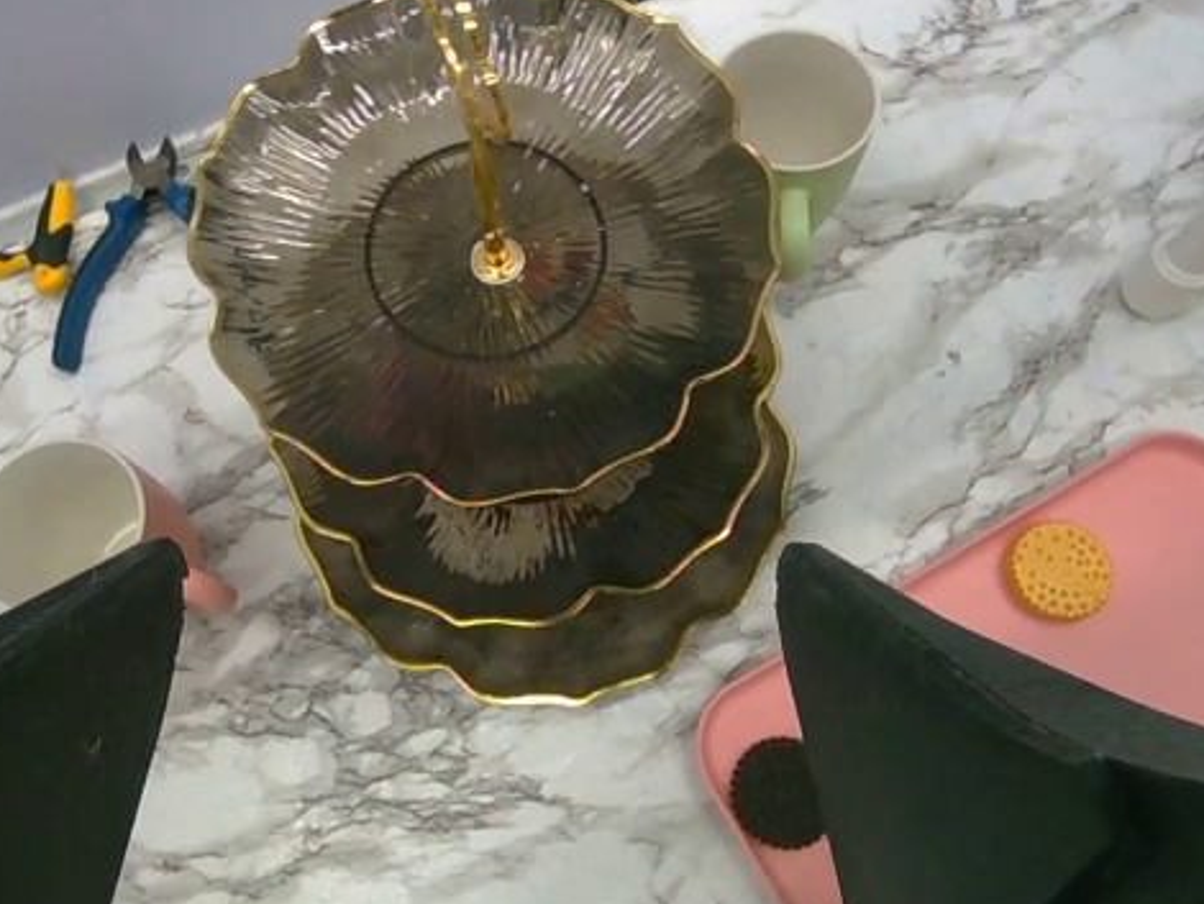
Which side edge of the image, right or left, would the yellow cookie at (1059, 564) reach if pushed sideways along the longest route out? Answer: Left.
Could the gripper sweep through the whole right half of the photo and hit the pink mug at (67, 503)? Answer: No.
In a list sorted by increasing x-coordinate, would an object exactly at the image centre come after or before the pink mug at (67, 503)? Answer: After.
